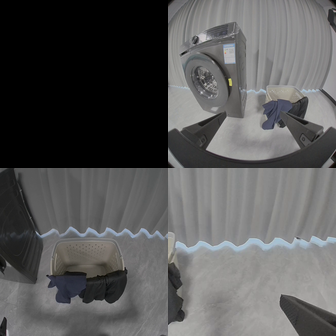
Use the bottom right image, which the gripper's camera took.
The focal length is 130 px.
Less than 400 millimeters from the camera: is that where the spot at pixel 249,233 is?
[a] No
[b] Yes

a

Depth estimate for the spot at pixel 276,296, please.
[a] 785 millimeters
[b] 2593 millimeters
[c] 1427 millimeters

a

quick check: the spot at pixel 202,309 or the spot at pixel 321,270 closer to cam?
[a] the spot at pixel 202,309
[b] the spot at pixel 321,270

a

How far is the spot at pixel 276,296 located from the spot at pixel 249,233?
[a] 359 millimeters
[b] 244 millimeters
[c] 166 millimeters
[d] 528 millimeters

d

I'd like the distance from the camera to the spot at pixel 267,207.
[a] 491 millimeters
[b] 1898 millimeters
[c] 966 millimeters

c

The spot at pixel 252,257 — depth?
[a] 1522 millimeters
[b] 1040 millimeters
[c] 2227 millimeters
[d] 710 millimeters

b

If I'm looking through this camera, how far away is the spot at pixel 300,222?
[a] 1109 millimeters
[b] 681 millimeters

a

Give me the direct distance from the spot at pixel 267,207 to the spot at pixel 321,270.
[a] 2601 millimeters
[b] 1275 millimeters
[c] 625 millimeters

c

